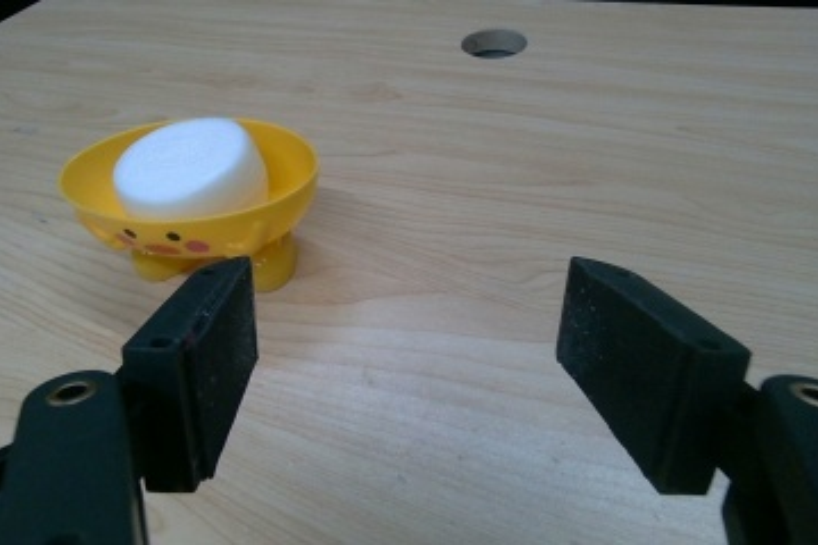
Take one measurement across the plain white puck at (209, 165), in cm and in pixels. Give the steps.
Real size: about 6.4 cm
Opposite edges: (114, 187), (261, 154)
Apparent size = sqrt((261 - 114)^2 + (187 - 154)^2) = 151 px
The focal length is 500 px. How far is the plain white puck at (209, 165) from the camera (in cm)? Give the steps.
Depth = focal length * real size / apparent size = 500 * 6.4 / 151 = 21.2 cm
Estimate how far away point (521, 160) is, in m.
0.285
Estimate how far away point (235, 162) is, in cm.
21.0
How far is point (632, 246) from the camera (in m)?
0.233
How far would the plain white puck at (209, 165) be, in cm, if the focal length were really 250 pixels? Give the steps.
Depth = focal length * real size / apparent size = 250 * 6.4 / 151 = 10.6 cm
